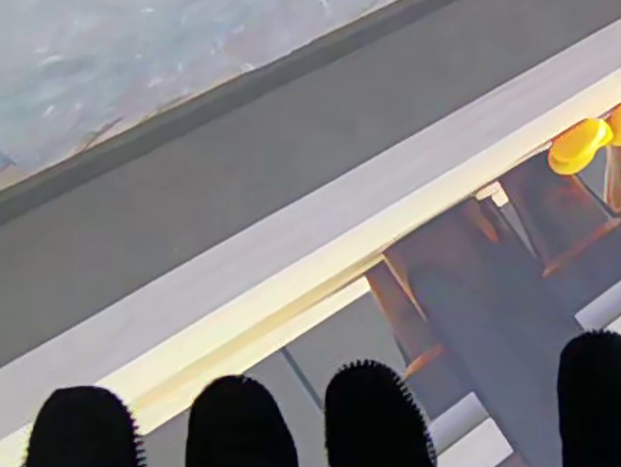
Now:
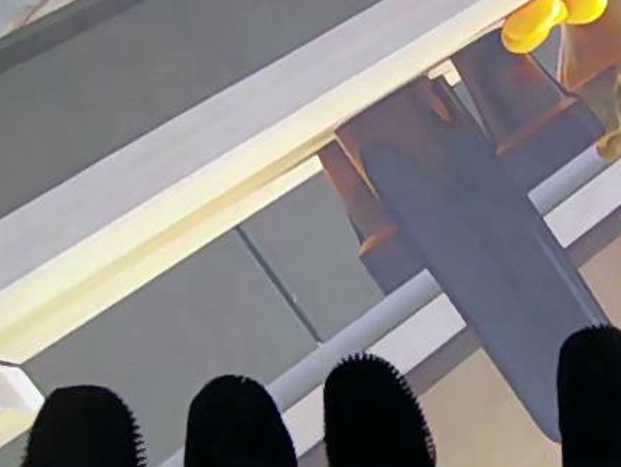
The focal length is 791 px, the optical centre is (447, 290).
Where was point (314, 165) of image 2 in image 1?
[361, 286]
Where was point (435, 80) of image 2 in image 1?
[483, 201]
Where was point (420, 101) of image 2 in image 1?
[468, 222]
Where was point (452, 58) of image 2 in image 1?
[500, 180]
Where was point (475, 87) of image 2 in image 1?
[523, 209]
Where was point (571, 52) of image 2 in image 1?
[616, 174]
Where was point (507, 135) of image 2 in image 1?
[554, 256]
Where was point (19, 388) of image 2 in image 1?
out of view
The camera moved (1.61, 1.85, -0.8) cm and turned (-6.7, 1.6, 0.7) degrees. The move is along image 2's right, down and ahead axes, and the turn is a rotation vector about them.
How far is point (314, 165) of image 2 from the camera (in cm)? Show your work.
Same point in image 1: (361, 286)
Lens distortion: small
Without the rotation = (361, 286) rotated by (6.7, -1.6, -0.7) degrees = (337, 194)
Shift in y = 194 - 165 = 29 px
Pixels from centre = 194 - 290 = -96 px
Depth = (focal length × move down - pixels from centre × move ahead) / shift = (791 × 1.85 - (-96) × (-0.8)) / 29 = (1463.35 - 76.8) / 29 = 1386.55 / 29 = 47.8 cm
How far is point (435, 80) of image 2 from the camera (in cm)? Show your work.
Same point in image 1: (483, 201)
Lens distortion: small
Without the rotation = (483, 201) rotated by (6.7, -1.6, -0.7) degrees = (460, 105)
Shift in x = 460 - 435 = 25 px
Pixels from centre = 460 - 447 = 13 px
Depth = (focal length × move right - pixels from centre × move ahead) / shift = (791 × 1.61 - 13 × (-0.8)) / 25 = (1273.51 - (-10.4)) / 25 = 1283.91 / 25 = 51.4 cm
